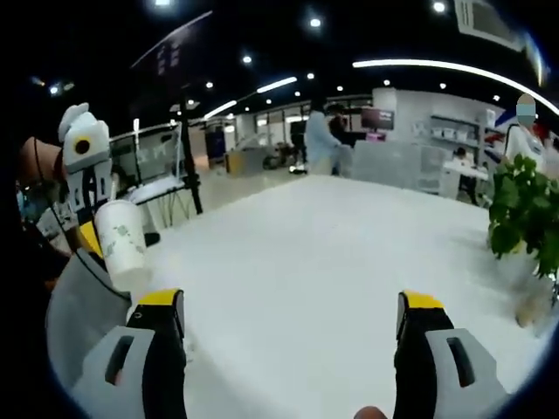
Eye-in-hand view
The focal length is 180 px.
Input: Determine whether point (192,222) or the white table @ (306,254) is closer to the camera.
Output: The closer one is the white table @ (306,254).
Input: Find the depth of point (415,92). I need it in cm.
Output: About 314.4 cm.
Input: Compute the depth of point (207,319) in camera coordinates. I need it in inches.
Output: 10.3 in or so.
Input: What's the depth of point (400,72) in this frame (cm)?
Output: The depth is 276.3 cm.
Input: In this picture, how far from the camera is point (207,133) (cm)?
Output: About 511.5 cm from the camera.
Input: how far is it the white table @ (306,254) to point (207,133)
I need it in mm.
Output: Straight line: 5957 mm.
